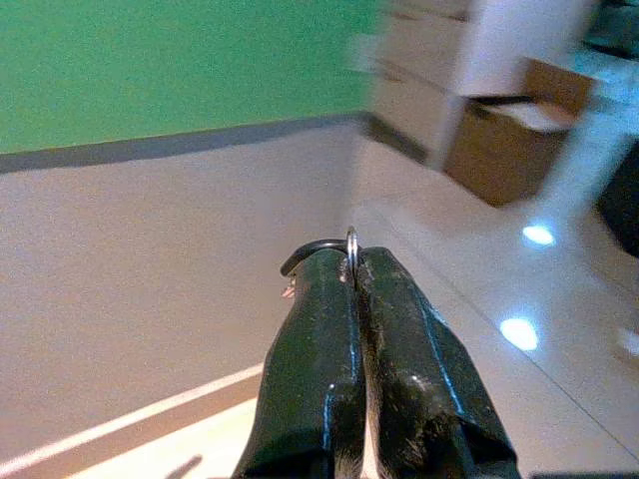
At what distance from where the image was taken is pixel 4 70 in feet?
1.15

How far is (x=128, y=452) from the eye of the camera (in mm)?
741

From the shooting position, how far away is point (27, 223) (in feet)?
1.44

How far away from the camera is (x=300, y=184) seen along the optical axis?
574 mm

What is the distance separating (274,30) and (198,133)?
14.2 centimetres

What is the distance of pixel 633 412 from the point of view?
2.794 feet

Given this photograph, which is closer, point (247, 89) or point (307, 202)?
point (247, 89)

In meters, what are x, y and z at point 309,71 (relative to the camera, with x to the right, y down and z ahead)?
(-0.012, -0.198, 0.477)

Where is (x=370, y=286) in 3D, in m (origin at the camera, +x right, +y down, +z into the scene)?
(0.010, 0.010, 0.077)

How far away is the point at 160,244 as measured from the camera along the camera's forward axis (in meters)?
0.53

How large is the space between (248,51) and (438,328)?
1.433 ft

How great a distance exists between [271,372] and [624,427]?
106.8 cm

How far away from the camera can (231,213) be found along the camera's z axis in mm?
551

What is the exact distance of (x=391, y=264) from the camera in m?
0.08

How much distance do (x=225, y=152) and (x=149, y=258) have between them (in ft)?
0.59

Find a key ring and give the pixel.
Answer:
(350,250)

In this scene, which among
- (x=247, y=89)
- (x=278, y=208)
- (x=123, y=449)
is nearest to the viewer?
(x=247, y=89)

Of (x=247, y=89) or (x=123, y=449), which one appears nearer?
(x=247, y=89)
